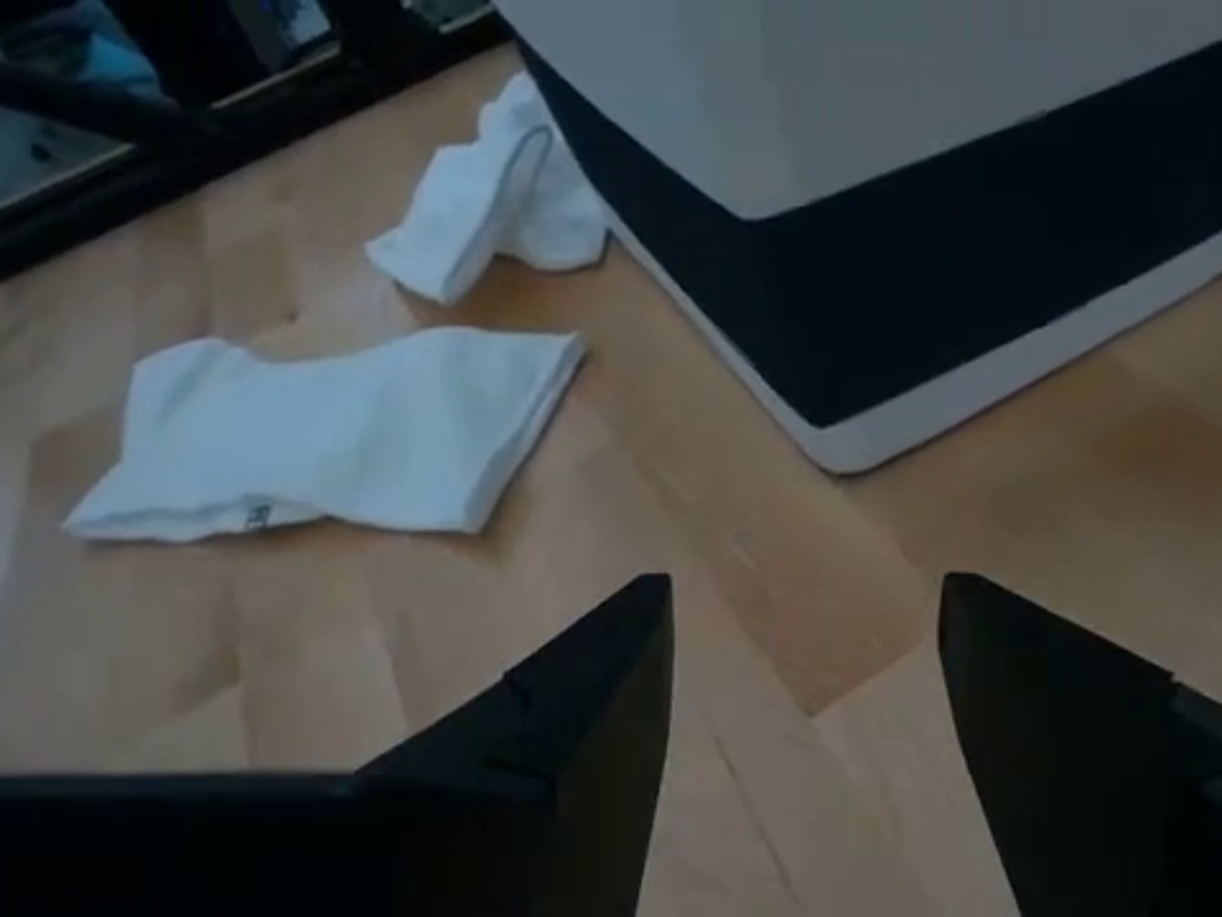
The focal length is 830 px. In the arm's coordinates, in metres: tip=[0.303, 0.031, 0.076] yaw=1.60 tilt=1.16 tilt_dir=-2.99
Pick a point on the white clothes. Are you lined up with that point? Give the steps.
White clothes: pixel (327, 434)
Spot straight below the gripper: (899, 839)
Offset right in the picture: about -0.184 m
Offset up in the picture: about 0.156 m
Picture right, in the arm's axes = (cos(yaw), sin(yaw)) = (cos(1.60), sin(1.60)) = (-0.029, 1.000)
Picture up, in the arm's axes = (-sin(yaw), cos(yaw)) = (-1.000, -0.029)
Move = offset right * picture right + offset up * picture up = -0.184 * (-0.029, 1.000) + 0.156 * (-1.000, -0.029) = (-0.151, -0.189) m
Goal = tip + move = (0.303, 0.031) + (-0.151, -0.189) = (0.152, -0.158) m
Length of the move = sqrt((-0.151)^2 + (-0.189)^2) = 0.242 m
Lined up (within 0.02 m)? 0.242 >= 0.02, so no
